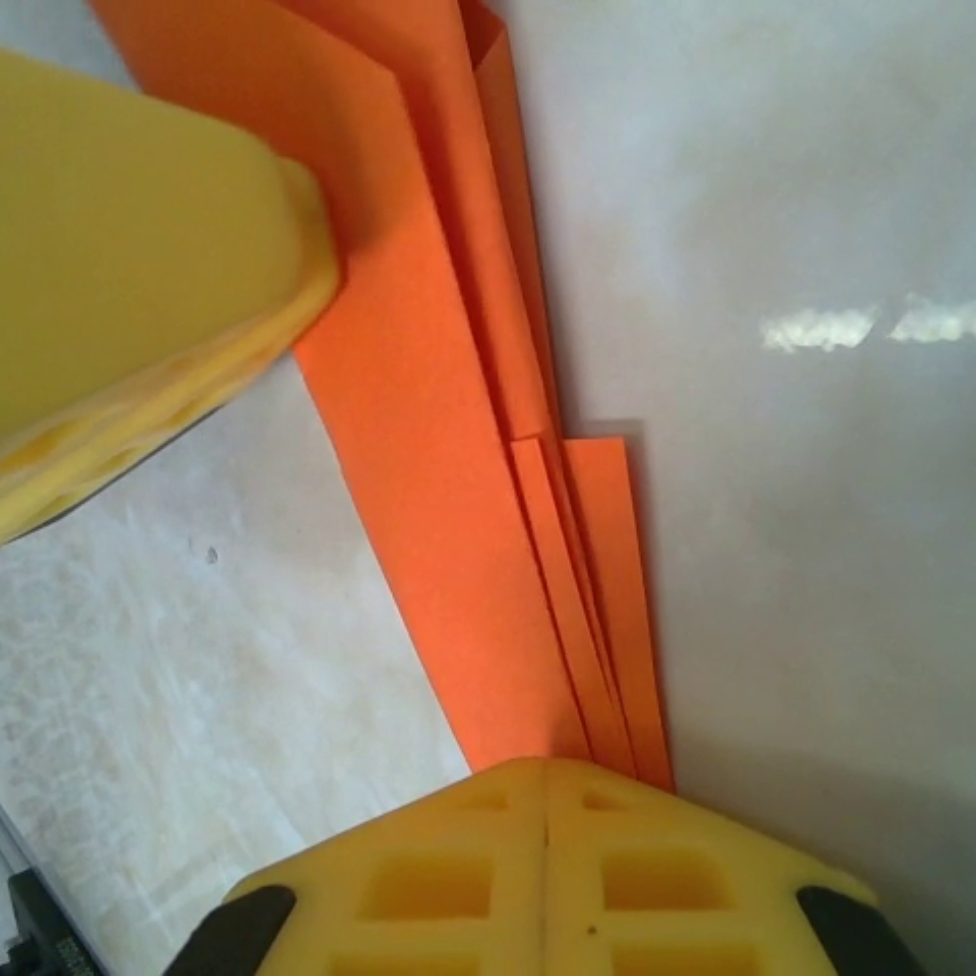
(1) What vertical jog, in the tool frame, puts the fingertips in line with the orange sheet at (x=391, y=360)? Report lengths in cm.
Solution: 4.8 cm up.
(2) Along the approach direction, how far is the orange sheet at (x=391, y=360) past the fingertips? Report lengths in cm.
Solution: 1.5 cm.
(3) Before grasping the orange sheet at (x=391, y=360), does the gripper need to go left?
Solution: Yes.
